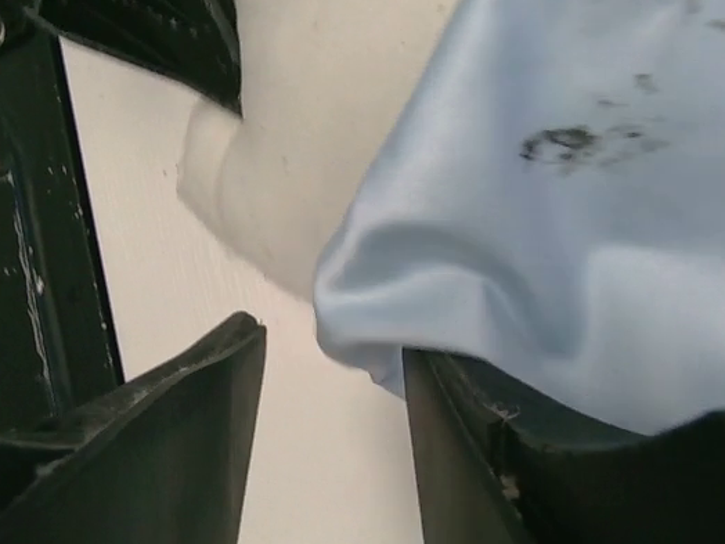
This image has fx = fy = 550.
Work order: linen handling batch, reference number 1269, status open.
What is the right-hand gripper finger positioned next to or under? It is partly under the edge of the pale blue fabric.
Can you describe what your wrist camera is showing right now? Two dark gripper fingers reach in from the bottom of the view towards a pale blue, slightly shiny cloth with dark smudges on it. The cloth lies over a whitish surface, with a translucent or pale curved shape beside it. Dark, scuffed objects are visible along the left side.
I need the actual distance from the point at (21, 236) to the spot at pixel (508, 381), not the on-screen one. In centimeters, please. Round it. 43
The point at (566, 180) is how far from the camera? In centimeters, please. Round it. 12
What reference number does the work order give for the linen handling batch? The reference number is 1269.
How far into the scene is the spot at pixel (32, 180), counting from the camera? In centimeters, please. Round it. 41
